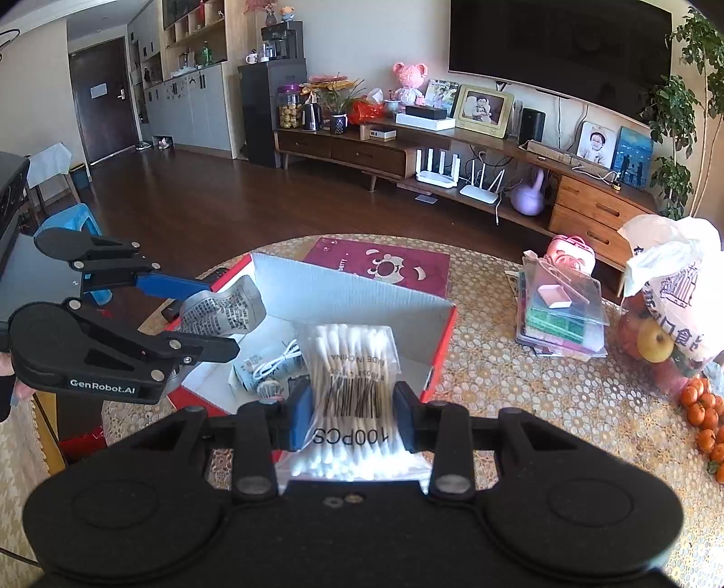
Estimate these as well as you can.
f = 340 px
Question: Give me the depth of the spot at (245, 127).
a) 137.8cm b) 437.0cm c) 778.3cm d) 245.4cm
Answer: d

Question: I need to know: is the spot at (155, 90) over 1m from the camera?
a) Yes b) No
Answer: a

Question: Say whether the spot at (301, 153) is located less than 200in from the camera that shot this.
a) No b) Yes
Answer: b

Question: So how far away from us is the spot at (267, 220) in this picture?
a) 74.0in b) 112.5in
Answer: a

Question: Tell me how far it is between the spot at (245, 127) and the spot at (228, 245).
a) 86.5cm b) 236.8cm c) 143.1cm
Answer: c

